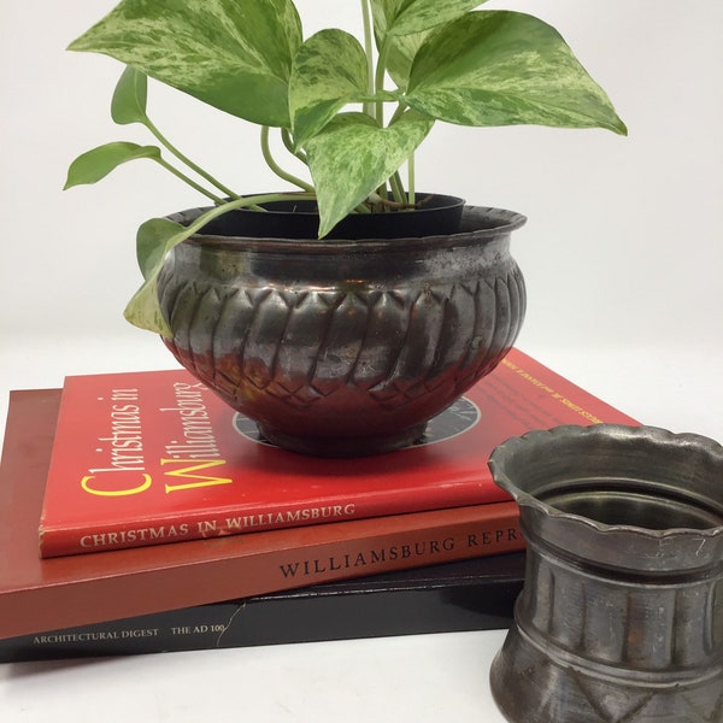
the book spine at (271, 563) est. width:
2.3 centimeters.
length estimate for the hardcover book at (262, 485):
25.9 centimeters.
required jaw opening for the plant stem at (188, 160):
0.3 centimeters.
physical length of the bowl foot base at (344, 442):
7.2 centimeters.
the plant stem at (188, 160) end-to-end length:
5.2 centimeters.
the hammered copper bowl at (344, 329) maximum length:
14.5 centimeters.
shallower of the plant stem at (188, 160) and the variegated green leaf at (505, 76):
The variegated green leaf.
